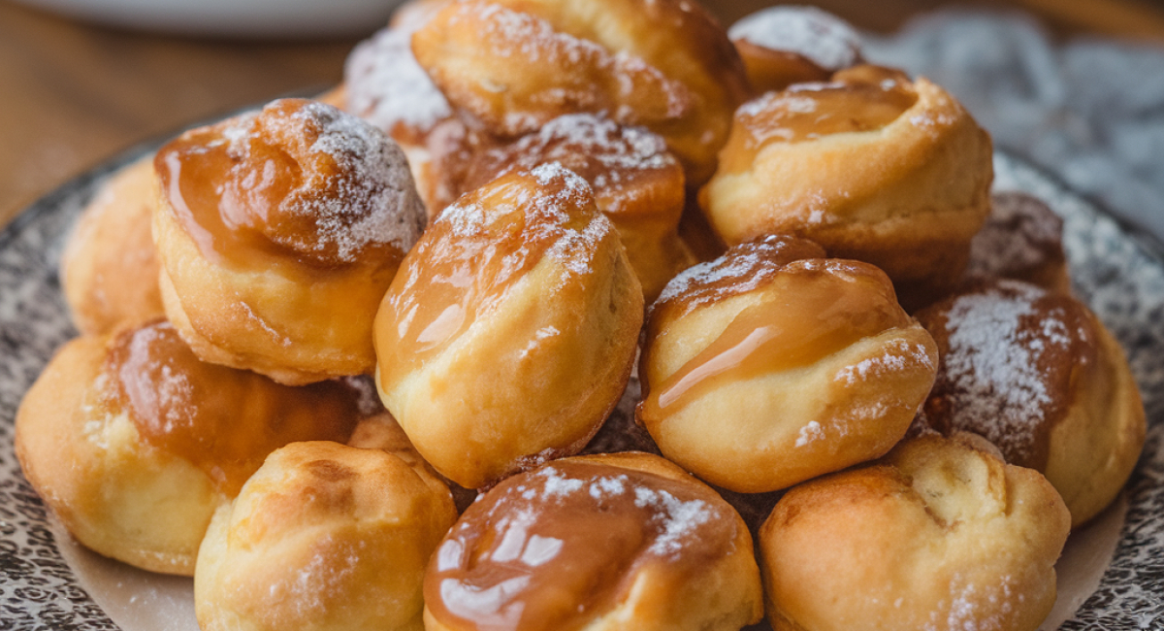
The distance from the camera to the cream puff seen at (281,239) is 21.1cm.
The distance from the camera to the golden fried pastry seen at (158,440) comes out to 22.0cm.
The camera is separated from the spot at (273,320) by 21.3cm.
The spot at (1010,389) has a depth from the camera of 22.9cm.
